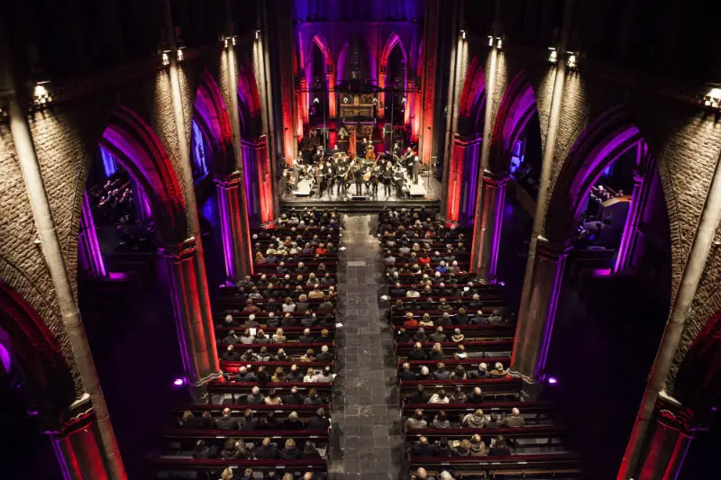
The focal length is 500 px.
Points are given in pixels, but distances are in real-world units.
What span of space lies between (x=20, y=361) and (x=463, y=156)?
57.3 ft

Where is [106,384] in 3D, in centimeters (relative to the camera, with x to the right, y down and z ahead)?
(-668, 380, 1303)

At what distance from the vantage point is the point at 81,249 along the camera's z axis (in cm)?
1705

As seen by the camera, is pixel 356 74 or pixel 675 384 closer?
pixel 675 384

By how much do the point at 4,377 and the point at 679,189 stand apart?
50.0 ft

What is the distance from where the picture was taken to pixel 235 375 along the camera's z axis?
1334 centimetres

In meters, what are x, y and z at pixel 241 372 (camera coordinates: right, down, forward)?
(-3.05, 3.41, 12.73)

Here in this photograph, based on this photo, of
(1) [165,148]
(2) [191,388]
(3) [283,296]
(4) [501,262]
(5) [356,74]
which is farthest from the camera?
(5) [356,74]

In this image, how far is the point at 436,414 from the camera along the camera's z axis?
11508mm

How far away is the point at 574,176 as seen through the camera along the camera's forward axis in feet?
35.3

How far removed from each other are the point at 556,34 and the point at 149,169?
30.3 feet

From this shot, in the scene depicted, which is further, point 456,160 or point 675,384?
point 456,160

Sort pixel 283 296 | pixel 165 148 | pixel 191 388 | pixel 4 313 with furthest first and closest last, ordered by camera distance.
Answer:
pixel 283 296, pixel 191 388, pixel 165 148, pixel 4 313

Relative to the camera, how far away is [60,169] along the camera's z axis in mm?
6879

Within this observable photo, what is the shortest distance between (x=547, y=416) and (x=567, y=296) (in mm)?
6690

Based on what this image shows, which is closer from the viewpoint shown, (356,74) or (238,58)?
(238,58)

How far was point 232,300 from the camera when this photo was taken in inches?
633

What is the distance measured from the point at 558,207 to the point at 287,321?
26.8 ft

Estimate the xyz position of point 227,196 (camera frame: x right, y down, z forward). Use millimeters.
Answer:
(-4501, -1465, 16766)

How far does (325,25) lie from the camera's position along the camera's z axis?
110 ft

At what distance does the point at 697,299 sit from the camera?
6668 millimetres

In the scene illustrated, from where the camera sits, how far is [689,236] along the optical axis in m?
6.91

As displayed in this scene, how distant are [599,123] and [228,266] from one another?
12851 millimetres
